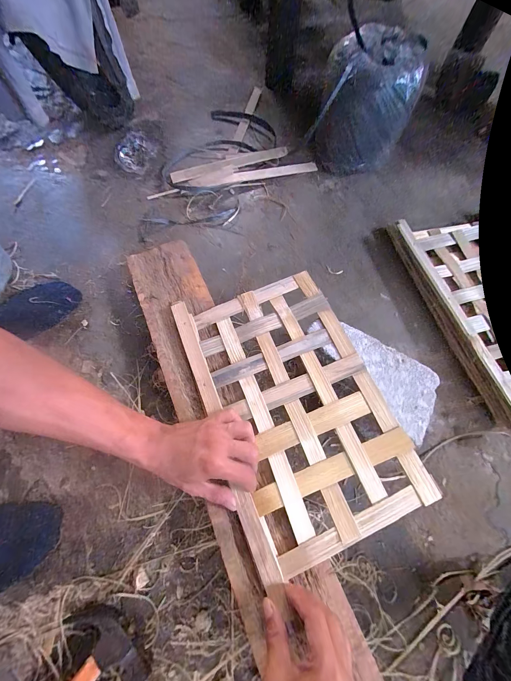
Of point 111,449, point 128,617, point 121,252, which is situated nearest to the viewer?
point 111,449

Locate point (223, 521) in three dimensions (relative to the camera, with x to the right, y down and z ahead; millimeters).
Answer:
(-38, 218, 315)

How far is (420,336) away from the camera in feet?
1.50

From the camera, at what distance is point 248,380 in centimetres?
37.0

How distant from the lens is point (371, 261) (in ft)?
1.68

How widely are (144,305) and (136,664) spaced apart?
440mm

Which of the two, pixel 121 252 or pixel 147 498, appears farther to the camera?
pixel 121 252

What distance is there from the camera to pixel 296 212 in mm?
578

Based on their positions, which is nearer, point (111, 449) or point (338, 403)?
point (111, 449)

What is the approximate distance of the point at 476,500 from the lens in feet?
1.21

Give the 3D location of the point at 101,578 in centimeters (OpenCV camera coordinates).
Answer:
(-19.2, 29.7, 32.7)

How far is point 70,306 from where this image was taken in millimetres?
454

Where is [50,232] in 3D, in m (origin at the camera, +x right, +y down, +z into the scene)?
(-0.425, -0.223, 0.541)

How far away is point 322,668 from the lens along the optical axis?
214 millimetres

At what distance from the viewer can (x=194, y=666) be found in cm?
29.6

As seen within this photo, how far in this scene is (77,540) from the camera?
34.1cm

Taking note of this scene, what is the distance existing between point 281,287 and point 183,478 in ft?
0.99

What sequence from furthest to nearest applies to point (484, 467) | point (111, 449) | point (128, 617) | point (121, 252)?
point (121, 252) > point (484, 467) > point (128, 617) > point (111, 449)

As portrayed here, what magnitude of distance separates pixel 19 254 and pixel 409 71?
79.5 centimetres

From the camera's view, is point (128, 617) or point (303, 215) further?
point (303, 215)

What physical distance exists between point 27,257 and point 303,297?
0.53 meters

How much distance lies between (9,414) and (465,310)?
24.30 inches

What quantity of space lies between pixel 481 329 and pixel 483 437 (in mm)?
167
